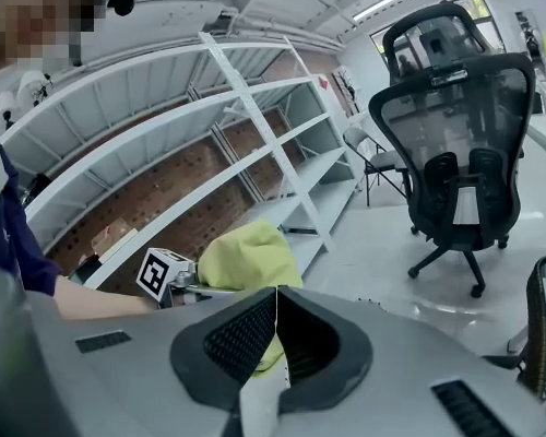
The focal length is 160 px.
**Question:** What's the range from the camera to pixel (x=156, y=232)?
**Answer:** It's roughly 642 mm from the lens.

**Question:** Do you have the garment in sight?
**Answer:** Yes

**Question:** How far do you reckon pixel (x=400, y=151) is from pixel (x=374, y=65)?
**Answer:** Approximately 4841 mm.

